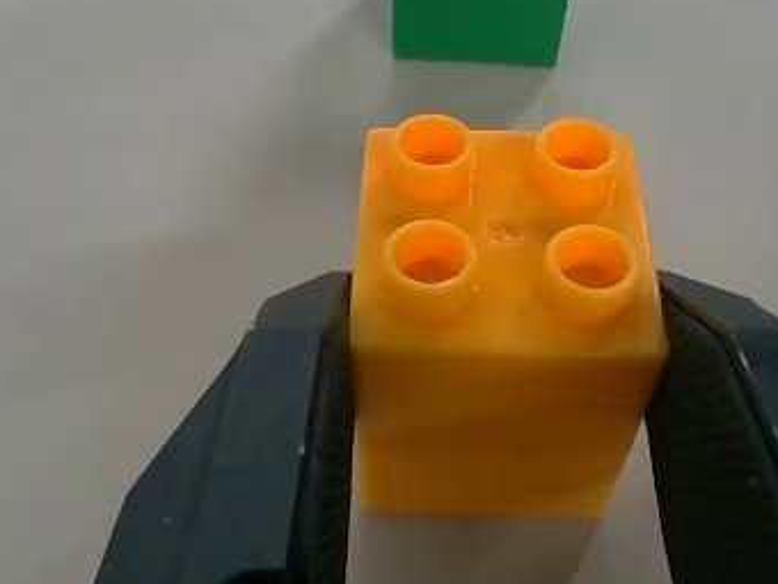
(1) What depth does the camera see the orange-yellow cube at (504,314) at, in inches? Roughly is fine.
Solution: Approx. 4 inches.
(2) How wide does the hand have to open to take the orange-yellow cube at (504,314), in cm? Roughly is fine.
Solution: Approx. 3 centimeters.
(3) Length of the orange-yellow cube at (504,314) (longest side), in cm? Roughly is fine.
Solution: Approx. 5 centimeters.
